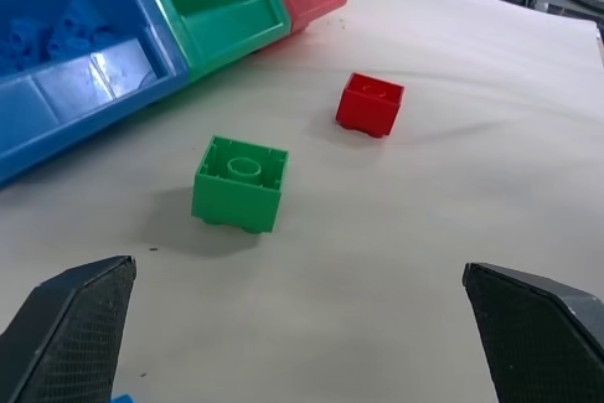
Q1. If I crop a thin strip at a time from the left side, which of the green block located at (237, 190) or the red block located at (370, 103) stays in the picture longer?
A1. the red block

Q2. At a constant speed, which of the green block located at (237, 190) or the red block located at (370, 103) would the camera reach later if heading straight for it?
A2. the red block

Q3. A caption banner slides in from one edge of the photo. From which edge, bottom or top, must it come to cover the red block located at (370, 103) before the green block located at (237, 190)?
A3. top

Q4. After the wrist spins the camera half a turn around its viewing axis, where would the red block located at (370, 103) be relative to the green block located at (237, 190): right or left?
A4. left

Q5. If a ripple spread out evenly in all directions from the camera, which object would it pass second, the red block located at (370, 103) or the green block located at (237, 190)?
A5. the red block

